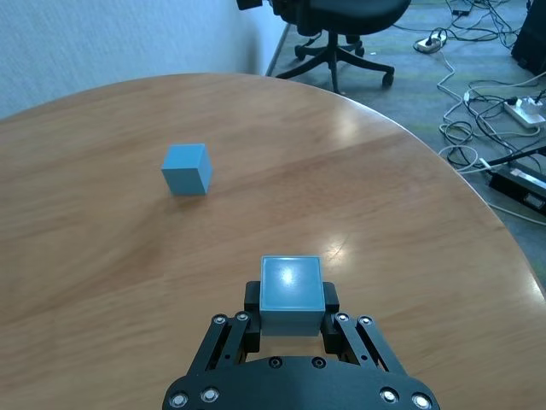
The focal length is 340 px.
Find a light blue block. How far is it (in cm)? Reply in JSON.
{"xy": [186, 168], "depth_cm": 25.9}
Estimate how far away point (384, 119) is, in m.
0.324
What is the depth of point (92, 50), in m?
0.613
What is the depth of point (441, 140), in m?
1.403
